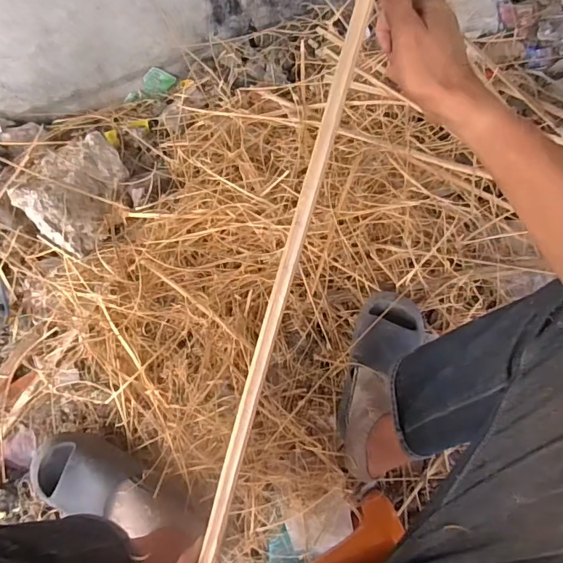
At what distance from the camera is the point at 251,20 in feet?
3.27

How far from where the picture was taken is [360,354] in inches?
31.55

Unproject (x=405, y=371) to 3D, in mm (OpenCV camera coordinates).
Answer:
(177, 129, 645)

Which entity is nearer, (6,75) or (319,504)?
(319,504)

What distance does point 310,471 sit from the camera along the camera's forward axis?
76.6 cm

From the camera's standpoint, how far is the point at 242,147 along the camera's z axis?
0.95 meters

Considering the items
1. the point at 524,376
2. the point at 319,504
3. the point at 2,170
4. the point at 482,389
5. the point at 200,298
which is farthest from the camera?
the point at 2,170

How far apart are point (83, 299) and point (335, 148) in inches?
23.25

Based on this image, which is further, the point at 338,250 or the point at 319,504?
the point at 338,250

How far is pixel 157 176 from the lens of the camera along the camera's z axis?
90.0 cm

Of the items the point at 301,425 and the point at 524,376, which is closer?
the point at 524,376

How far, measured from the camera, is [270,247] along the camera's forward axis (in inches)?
33.59

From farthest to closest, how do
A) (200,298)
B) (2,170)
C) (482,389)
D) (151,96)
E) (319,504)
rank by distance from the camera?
(151,96) → (2,170) → (200,298) → (319,504) → (482,389)

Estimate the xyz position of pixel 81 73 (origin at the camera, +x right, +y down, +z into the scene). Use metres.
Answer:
(-0.417, -0.434, 0.919)

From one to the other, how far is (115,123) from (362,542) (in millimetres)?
927

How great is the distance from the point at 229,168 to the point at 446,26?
60.8 centimetres

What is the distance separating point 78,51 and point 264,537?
0.97m

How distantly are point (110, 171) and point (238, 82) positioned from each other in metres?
0.35

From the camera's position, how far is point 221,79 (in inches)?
39.31

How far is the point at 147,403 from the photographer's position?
77.7cm

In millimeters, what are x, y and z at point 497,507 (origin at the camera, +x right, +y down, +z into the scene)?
(198, 207, 415)

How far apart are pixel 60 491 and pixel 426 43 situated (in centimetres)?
77.3

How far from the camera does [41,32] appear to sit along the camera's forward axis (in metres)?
0.81
